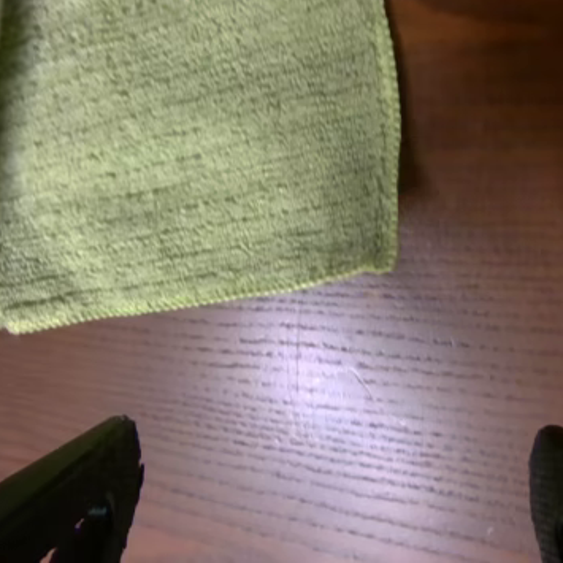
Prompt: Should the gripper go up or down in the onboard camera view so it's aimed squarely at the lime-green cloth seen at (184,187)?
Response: Move up in the image.

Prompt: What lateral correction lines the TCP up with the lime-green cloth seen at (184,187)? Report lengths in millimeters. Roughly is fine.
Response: About 46 millimetres left.

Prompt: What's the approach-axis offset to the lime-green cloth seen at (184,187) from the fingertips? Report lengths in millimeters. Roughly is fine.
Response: 82 millimetres ahead.

